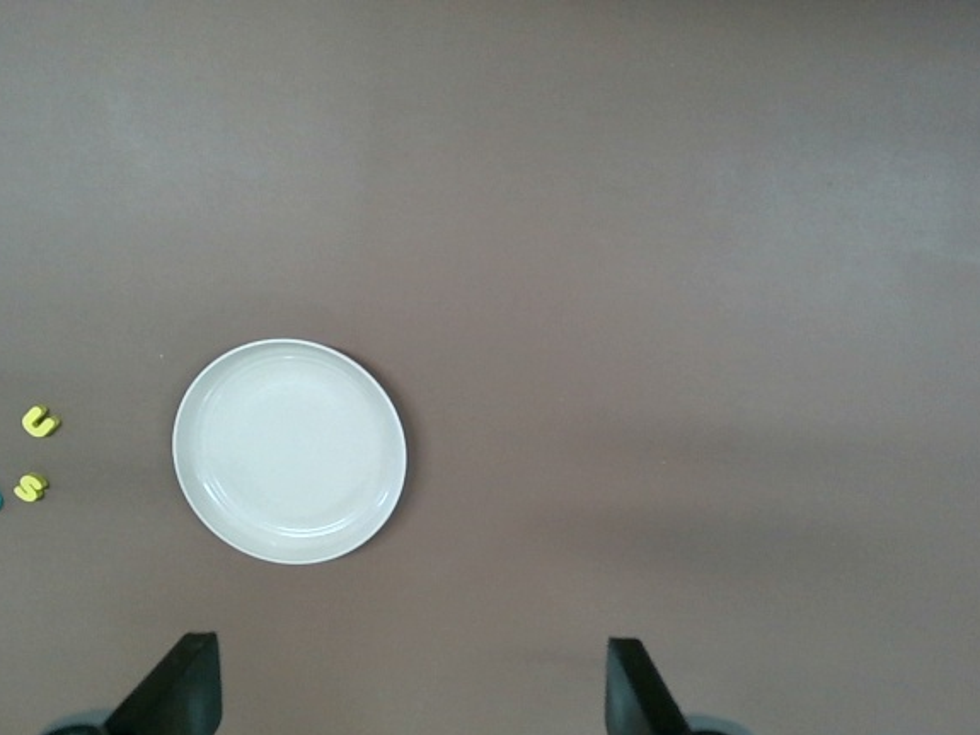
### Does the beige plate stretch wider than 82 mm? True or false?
True

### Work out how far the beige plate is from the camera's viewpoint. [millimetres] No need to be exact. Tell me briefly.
579 mm, roughly.

